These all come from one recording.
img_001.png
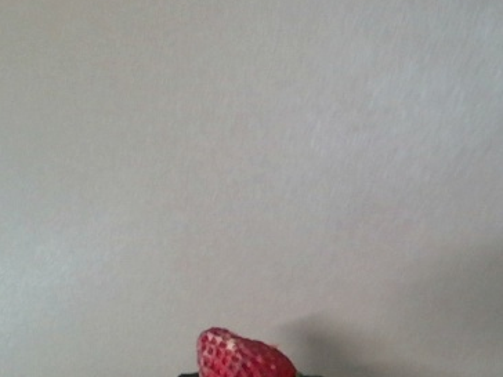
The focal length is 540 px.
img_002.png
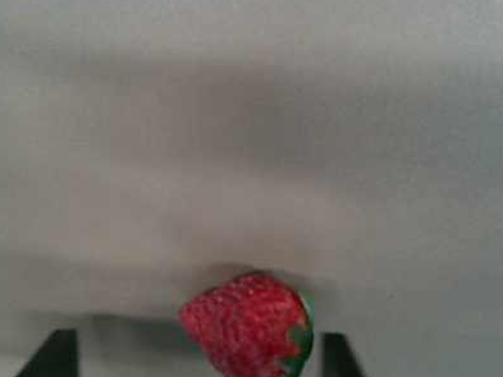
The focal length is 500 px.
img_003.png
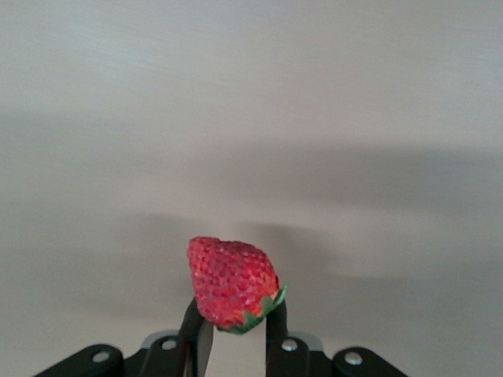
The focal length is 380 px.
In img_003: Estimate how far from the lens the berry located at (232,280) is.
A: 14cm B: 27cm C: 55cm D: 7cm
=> A
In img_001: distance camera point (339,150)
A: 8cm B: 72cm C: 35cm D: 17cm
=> D
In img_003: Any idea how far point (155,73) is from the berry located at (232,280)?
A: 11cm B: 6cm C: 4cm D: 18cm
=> A
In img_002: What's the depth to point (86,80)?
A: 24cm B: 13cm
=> B
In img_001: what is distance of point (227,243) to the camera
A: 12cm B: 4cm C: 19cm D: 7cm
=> C
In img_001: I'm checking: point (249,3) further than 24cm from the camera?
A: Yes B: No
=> B
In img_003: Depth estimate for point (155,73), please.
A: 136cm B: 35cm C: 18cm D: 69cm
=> C
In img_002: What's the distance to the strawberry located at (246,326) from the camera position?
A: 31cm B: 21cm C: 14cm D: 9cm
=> C
